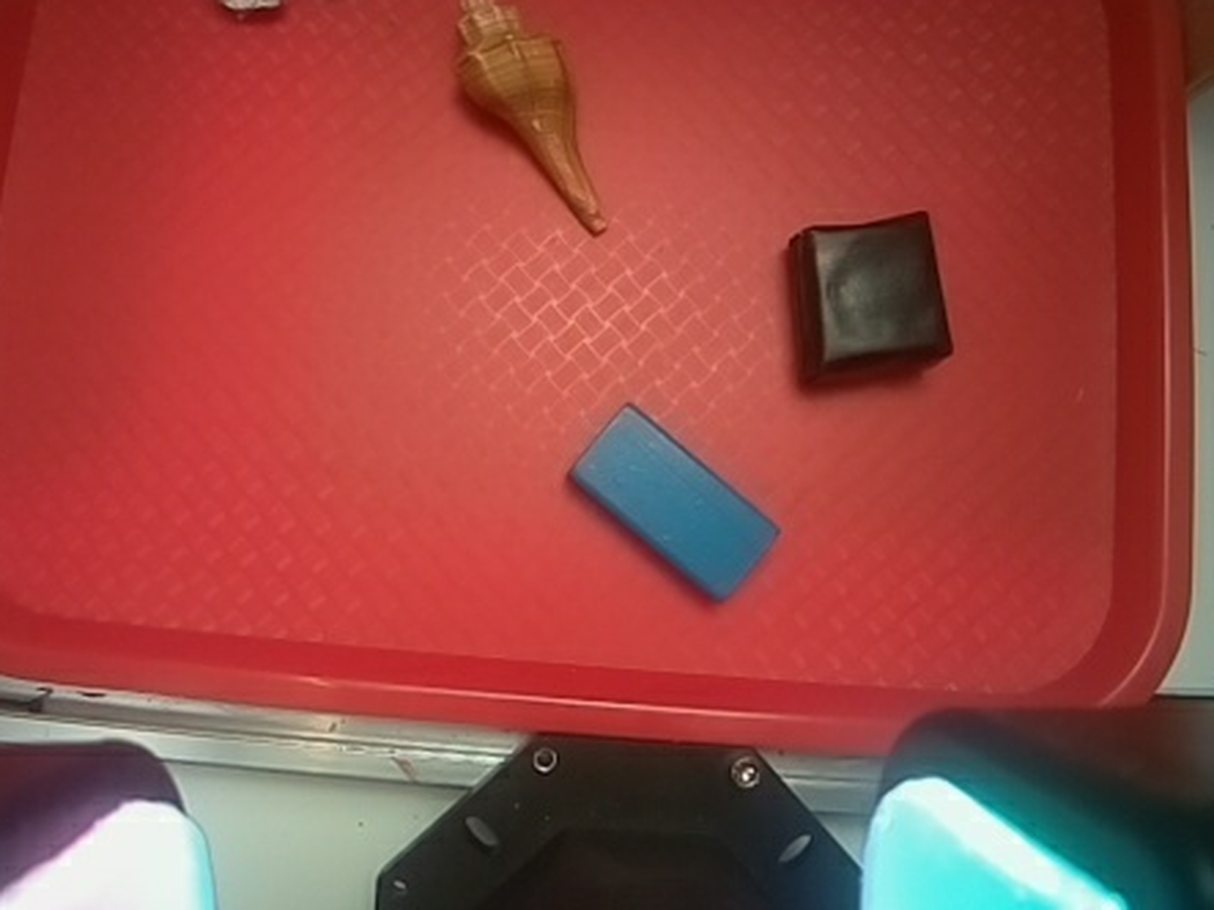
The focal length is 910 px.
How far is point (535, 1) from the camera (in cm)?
30.8
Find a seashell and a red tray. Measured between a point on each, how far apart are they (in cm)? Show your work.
Seashell: pixel (530, 97), depth ≈ 28.8 cm
Red tray: pixel (500, 585), depth ≈ 29.2 cm
Gap across the image ≈ 15.7 cm
Depth gap = 29.2 - 28.8 = 0.4 cm
Total distance = √(gap across the image² + depth gap²) = √(15.7² + 0.4²) = 15.7 cm
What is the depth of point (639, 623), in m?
0.291
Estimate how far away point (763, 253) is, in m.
0.301
